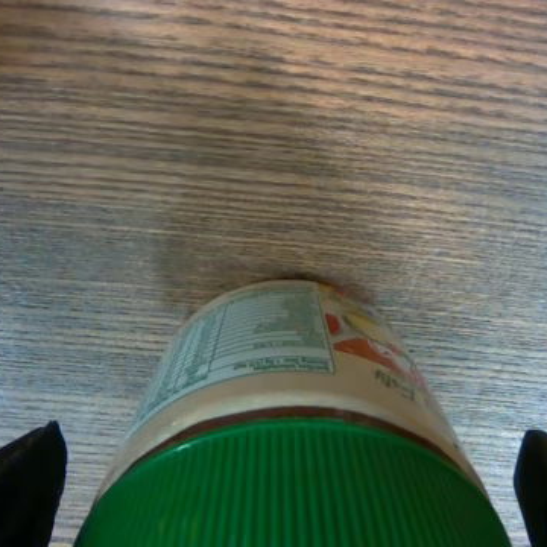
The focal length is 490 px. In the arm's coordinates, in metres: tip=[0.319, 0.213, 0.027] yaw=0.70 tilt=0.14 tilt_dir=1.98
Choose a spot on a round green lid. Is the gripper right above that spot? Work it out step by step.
Round green lid: pixel (289, 480)
Where the gripper would land: (284, 360)
Gap right in the picture ~ -0.001 m
Gap up in the picture ~ 0.019 m (measured parallel to the ground, though from here the point appears below the landing spot)
Picture right, in the arm's axes = (cos(yaw), sin(yaw)) = (cos(0.70), sin(0.70)) = (0.765, 0.644)
Picture up, in the arm's axes = (-sin(yaw), cos(yaw)) = (-0.644, 0.765)
Move = gap right * picture right + gap up * picture up = -0.001 * (0.765, 0.644) + 0.019 * (-0.644, 0.765) = (-0.013, 0.014) m
Target = tip + move = (0.319, 0.213) + (-0.013, 0.014) = (0.306, 0.227) m
Distance to move = sqrt((-0.013)**2 + 0.014**2) = 0.019 m
Lined up (within 0.02 m)? 0.019 < 0.02, so yes
